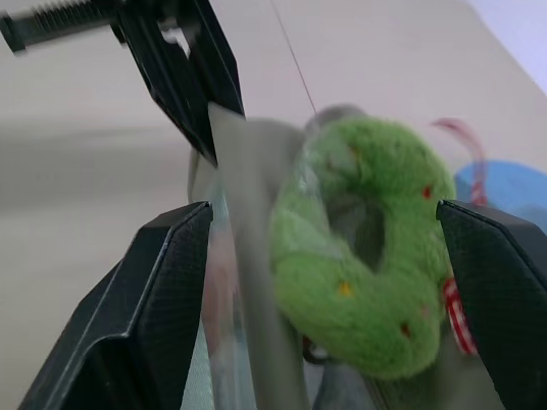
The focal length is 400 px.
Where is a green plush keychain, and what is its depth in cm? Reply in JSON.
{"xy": [375, 315], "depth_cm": 10.1}
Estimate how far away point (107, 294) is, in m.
0.06
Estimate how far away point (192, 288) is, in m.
0.08
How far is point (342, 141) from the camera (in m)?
0.12
